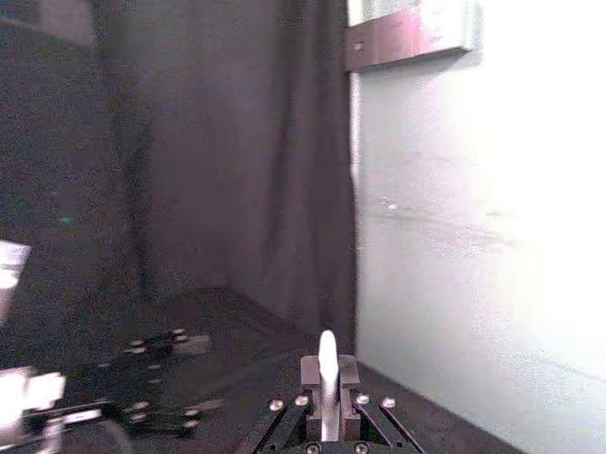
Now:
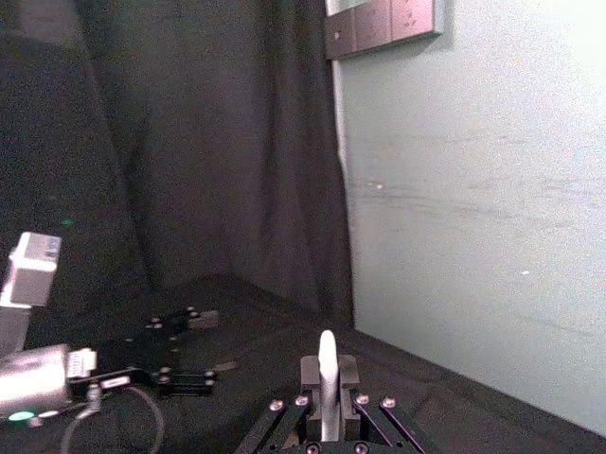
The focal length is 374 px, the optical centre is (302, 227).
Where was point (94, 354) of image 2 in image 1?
[61, 380]
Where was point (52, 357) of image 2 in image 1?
[8, 383]
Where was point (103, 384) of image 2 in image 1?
[67, 418]
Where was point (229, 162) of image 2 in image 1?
[236, 170]
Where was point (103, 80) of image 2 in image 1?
[110, 77]
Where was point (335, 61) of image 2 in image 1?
[354, 74]
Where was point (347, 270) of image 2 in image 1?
[351, 291]
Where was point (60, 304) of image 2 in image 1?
[45, 308]
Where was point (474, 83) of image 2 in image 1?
[502, 104]
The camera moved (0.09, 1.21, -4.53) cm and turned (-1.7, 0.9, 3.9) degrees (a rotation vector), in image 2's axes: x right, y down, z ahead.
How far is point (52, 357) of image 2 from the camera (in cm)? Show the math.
Same point in image 1: (8, 383)
Lens distortion: small
Corrected for the turn = (8, 383) rotated by (1.7, -0.9, -3.9) degrees = (13, 392)
Disparity in x = 13 - 52 = -39 px
Pixels from centre = 13 - 302 = -289 px
Depth = (focal length × move right - pixels from centre × move ahead) / disparity = (374 × 0.09 - (-289) × (-4.53)) / (-39) = (33.66 - 1309.17) / (-39) = -1275.51 / (-39) = 32.7 cm
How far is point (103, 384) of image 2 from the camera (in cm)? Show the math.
Same point in image 1: (67, 418)
Lens distortion: small
Corrected for the turn = (67, 418) rotated by (1.7, -0.9, -3.9) degrees = (76, 422)
Disparity in y = 422 - 384 = 38 px
Pixels from centre = 422 - 227 = 195 px
Depth = (focal length × move down - pixels from centre × move ahead) / disparity = (374 × 1.21 - 195 × (-4.53)) / 38 = (452.54 - (-883.35)) / 38 = 1335.89 / 38 = 35.2 cm
